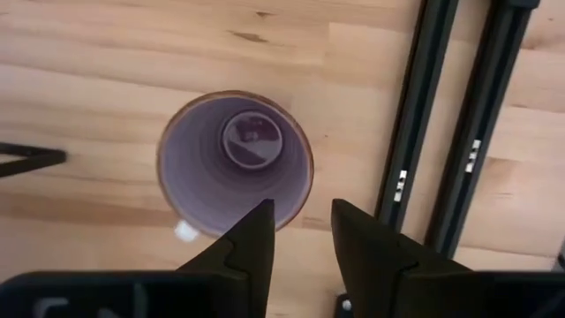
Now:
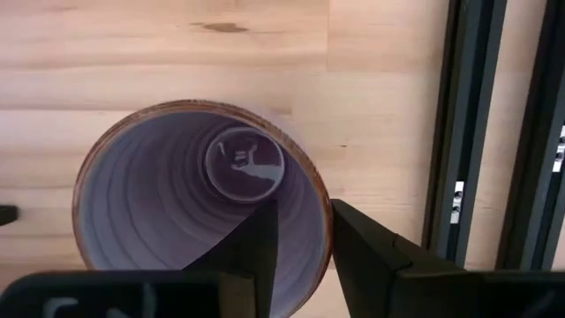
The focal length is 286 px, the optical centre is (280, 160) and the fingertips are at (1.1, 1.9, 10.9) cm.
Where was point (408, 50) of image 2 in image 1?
[379, 73]
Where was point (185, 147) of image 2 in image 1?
[215, 124]
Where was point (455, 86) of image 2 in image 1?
[407, 103]
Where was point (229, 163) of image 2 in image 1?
[241, 139]
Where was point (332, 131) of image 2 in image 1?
[319, 124]
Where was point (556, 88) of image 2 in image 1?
[473, 114]
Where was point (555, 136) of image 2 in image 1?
[469, 147]
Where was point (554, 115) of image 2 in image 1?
[470, 132]
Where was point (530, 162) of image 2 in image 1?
[452, 164]
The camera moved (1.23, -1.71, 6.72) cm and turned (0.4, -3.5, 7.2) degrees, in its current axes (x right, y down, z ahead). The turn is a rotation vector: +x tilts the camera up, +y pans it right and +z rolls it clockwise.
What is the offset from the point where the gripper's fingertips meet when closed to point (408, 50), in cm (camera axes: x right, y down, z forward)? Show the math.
Match in image 1: (379, 73)
Lens distortion: small
With the camera's turn undone = (379, 73) rotated by (-0.4, 3.5, -7.2) degrees = (387, 60)
Parallax in x = 387 − 408 = -21 px
Pixels from centre = 387 − 280 = 107 px
Depth = (focal length × move right − pixels from centre × move ahead) ÷ parallax = (286 × 1.23 − 107 × 6.72) ÷ (-21) = (351.78 − 719.04) ÷ (-21) = -367.26 ÷ (-21) = 17.5 cm
Right of the camera = (x − centre x) × depth ÷ focal length = (408 − 280) × 17.5 ÷ 286 = 7.8 cm
Down from the camera = (y − centre y) × depth ÷ focal length = (50 − 160) × 17.5 ÷ 286 = -6.7 cm
From the fingertips = (right, down, depth) − fingertips = (7.8, -6.7, 17.5) − (1.1, 1.9, 10.9) = (6.7, -8.6, 6.6) cm
Would the fingertips close on that exact spot? no
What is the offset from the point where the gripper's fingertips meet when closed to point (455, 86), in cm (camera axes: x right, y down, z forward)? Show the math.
Match in image 1: (407, 103)
Lens distortion: small
With the camera's turn undone = (407, 103) rotated by (-0.4, 3.5, -7.2) degrees = (420, 86)
Parallax in x = 420 − 455 = -35 px
Pixels from centre = 420 − 280 = 140 px
Depth = (focal length × move right − pixels from centre × move ahead) ÷ parallax = (286 × 1.23 − 140 × 6.72) ÷ (-35) = (351.78 − 940.8) ÷ (-35) = -589.02 ÷ (-35) = 16.8 cm
Right of the camera ≈ 10.5 cm
Down from the camera ≈ -4.5 cm
From the fingertips = (right, down, depth) − fingertips = (10.5, -4.5, 16.8) − (1.1, 1.9, 10.9) = (9.4, -6.4, 5.9) cm
Would the fingertips close on that exact spot? no
